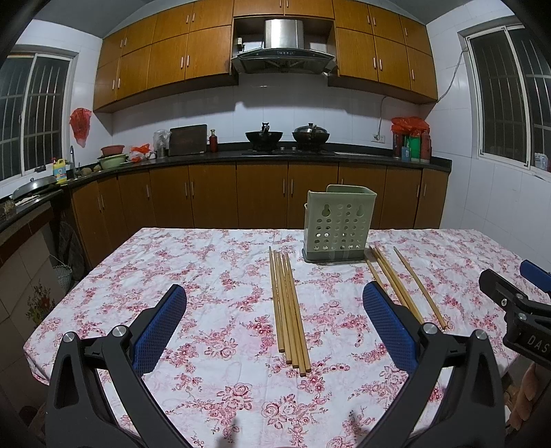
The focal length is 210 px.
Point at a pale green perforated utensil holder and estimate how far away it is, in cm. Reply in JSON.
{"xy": [337, 215], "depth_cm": 38.1}
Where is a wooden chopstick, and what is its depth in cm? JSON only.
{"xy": [410, 270], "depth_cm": 37.0}
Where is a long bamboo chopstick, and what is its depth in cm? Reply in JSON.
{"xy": [293, 288], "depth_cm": 33.3}
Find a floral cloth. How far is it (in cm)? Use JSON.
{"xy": [222, 382], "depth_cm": 17.8}
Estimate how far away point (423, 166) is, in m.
1.47
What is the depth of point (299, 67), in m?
1.57
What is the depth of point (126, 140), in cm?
191.2
